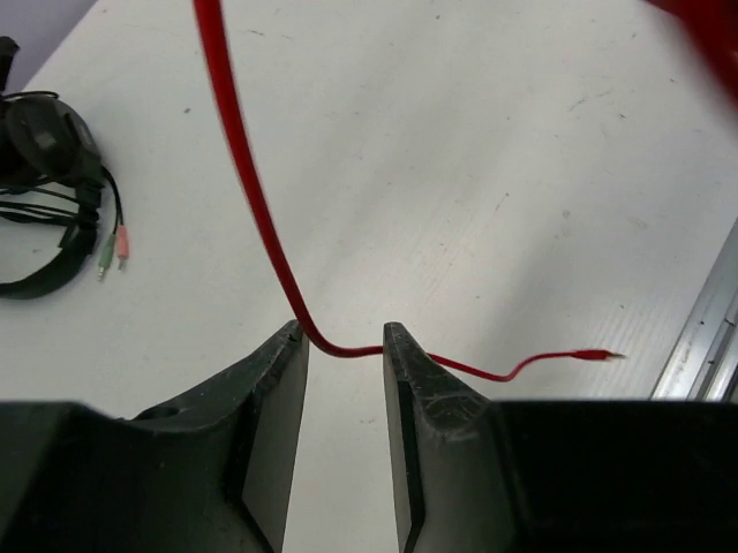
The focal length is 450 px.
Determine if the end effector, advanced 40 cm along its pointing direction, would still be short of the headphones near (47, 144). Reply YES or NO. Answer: NO
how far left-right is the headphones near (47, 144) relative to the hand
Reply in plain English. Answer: About 27.6 cm to the left, I think.
